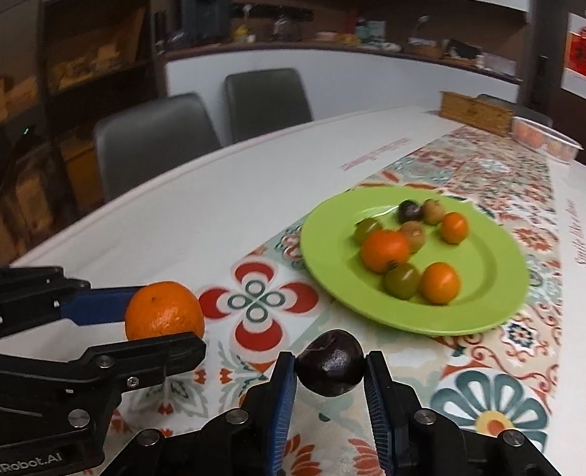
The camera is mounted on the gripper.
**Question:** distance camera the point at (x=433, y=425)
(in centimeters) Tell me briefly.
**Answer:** About 6.0 cm.

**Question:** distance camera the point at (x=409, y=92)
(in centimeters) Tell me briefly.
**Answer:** About 178.7 cm.

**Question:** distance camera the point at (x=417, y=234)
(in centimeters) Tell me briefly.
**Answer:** About 25.4 cm.

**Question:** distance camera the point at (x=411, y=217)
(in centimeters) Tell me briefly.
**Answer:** About 29.7 cm.

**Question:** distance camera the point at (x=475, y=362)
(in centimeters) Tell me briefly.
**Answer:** About 16.8 cm.

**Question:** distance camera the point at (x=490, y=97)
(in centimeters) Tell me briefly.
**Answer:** About 100.6 cm.

